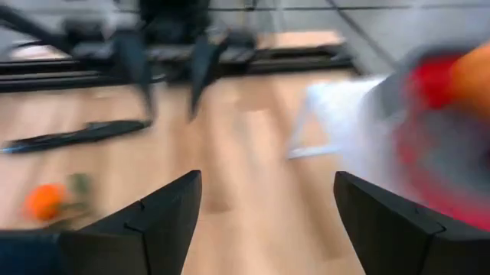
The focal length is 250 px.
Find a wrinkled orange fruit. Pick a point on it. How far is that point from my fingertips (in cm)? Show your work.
Where the fingertips would meet: pixel (270, 181), depth ≈ 10.9 cm
Wrinkled orange fruit: pixel (44, 199), depth ≈ 28.9 cm
Forward = object depth − fingertip depth = 28.9 − 10.9 = 18.0 cm
Right of the fingertips ≈ -24.6 cm
Down from the fingertips ≈ 5.3 cm
Total distance = √(forward² + right² + down²) = √(18.0² + (-24.6)² + 5.3²) = 30.9 cm
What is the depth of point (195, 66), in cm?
23.1
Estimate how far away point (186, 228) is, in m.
0.088
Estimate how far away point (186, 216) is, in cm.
8.7
